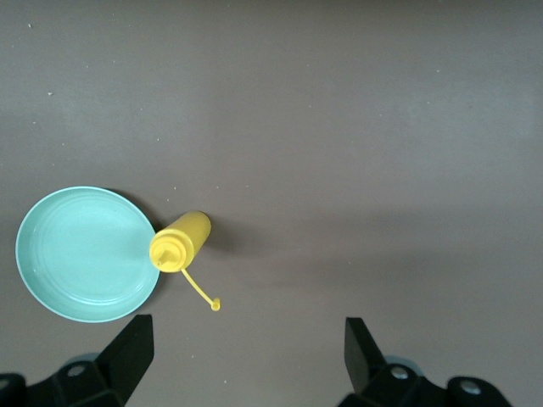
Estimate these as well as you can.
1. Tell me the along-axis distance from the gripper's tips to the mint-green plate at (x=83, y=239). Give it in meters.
About 0.310 m
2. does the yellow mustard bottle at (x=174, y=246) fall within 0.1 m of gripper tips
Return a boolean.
False
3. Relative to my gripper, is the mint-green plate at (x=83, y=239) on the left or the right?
Left
